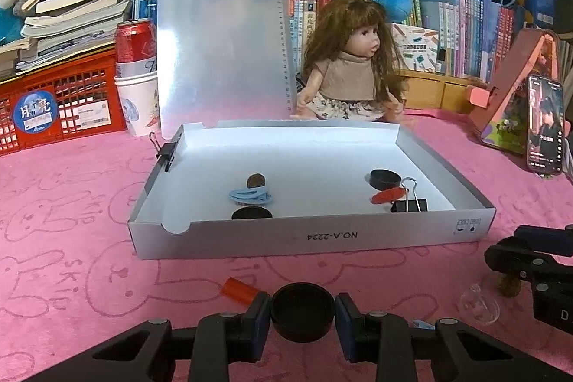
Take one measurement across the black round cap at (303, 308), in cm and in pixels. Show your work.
Physical size ≈ 3.2 cm
Edge pixels: (303, 282), (303, 343)
Apparent size = 343 - 282 = 61 px
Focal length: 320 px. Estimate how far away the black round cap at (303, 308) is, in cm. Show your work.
Depth = focal length * physical size / apparent size = 320 * 3.2 / 61 = 16.8 cm
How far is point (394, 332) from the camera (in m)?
0.089
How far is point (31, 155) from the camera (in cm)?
39.7
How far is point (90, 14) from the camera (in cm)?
35.0
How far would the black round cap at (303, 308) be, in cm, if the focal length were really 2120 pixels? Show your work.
Depth = focal length * physical size / apparent size = 2120 * 3.2 / 61 = 111.2 cm
